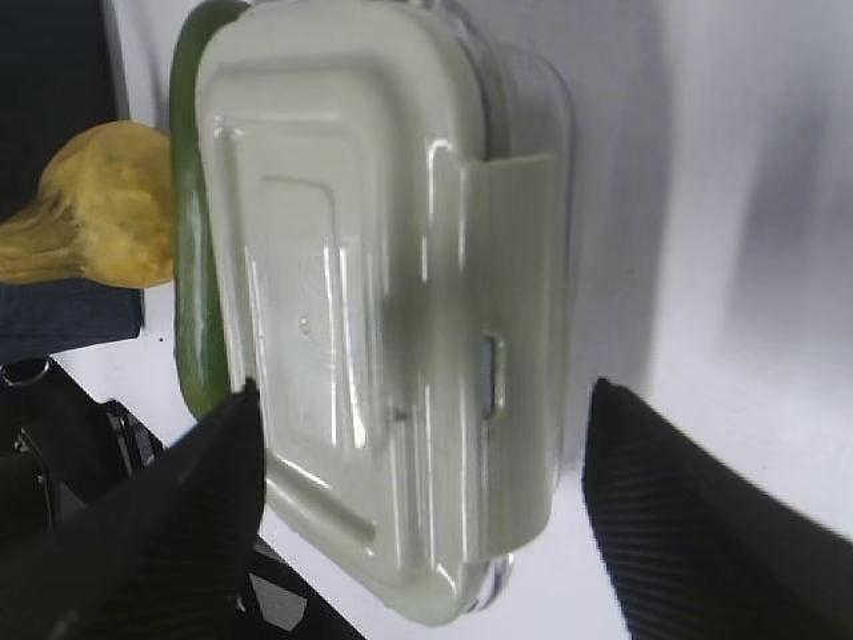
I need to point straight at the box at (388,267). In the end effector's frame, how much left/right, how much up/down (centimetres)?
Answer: Left: 0.6 cm / up: 2.6 cm
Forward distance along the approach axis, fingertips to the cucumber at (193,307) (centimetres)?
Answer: ~12.6 cm
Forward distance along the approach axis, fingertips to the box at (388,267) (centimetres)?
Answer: ~1.8 cm
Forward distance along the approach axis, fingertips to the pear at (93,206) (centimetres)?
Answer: ~16.5 cm
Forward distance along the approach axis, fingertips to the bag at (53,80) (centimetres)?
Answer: ~25.2 cm
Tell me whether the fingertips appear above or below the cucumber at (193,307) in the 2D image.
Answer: Below
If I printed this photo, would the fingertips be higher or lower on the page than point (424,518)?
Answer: Higher
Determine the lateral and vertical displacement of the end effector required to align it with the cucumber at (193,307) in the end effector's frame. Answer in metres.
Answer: Left: 0.084 m / down: 0.033 m
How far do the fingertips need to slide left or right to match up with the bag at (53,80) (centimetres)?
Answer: Left: 18.1 cm
